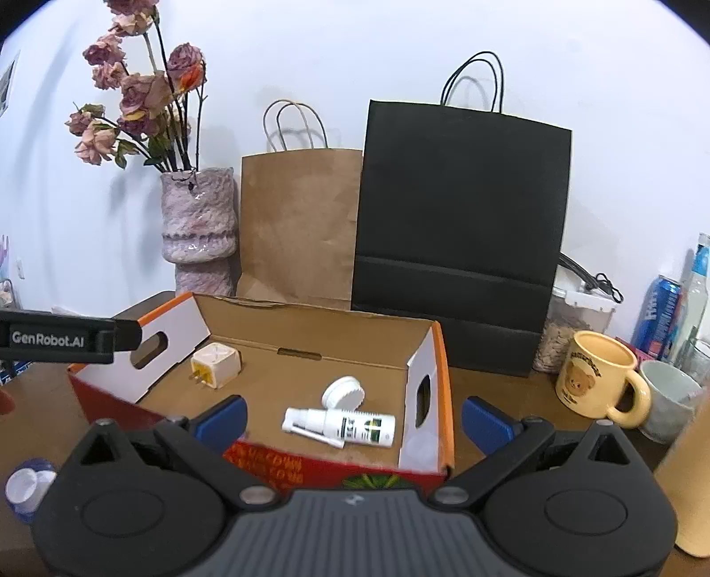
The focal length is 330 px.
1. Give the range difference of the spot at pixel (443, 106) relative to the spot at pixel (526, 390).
About -5.3 centimeters
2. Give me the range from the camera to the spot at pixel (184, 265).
About 49.2 centimeters
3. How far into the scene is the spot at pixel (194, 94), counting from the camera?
About 48.1 centimeters
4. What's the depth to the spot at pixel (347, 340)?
About 41.5 centimeters
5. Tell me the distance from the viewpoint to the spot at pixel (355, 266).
About 42.5 centimeters
